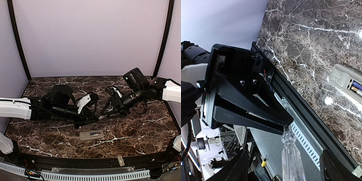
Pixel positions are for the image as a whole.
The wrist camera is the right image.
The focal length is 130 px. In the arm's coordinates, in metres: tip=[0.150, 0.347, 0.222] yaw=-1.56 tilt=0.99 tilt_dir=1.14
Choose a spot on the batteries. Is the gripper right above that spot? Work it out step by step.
Batteries: at (361, 91)
Spot straight below the gripper: (289, 154)
Offset right in the picture ≈ -0.019 m, ignoring height (the point only appears right of the landing spot because of the viewpoint)
Offset up in the picture ≈ 0.040 m
Picture right, in the arm's axes = (cos(yaw), sin(yaw)) = (cos(-1.56), sin(-1.56)) = (0.011, -1.000)
Picture up, in the arm's axes = (-sin(yaw), cos(yaw)) = (1.000, 0.011)
Move = offset right × picture right + offset up × picture up = -0.019 × (0.011, -1.000) + 0.040 × (1.000, 0.011) = (0.040, 0.019) m
New position = tip + move = (0.150, 0.347) + (0.040, 0.019) = (0.190, 0.366) m
Length of the move = √(0.040² + 0.019²) = 0.044 m
Lined up (within 0.02 m)? 0.044 ≥ 0.02, so no
